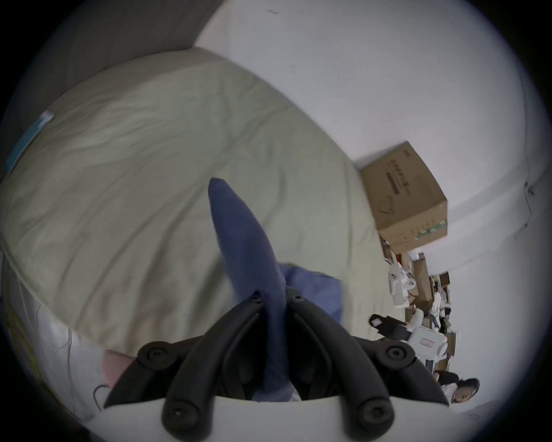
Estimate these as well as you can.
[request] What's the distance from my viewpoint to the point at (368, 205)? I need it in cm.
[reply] 101.2 cm
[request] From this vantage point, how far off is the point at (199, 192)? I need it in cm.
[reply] 26.0 cm
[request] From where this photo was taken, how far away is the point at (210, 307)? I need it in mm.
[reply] 201 mm
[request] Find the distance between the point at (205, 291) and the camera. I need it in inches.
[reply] 8.1 in
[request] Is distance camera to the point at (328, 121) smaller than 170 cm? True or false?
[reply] True
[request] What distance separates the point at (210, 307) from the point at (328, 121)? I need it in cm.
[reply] 114.7 cm
